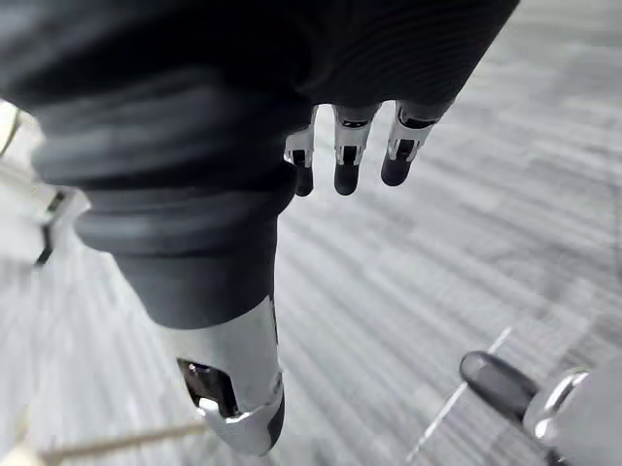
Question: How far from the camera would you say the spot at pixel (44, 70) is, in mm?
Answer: 36mm

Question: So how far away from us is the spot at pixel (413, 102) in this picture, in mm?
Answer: 87mm

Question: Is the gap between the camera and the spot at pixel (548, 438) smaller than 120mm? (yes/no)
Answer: no

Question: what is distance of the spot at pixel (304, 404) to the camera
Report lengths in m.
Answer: 0.649m

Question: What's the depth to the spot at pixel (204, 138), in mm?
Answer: 42mm

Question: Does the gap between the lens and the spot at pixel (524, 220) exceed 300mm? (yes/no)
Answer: yes

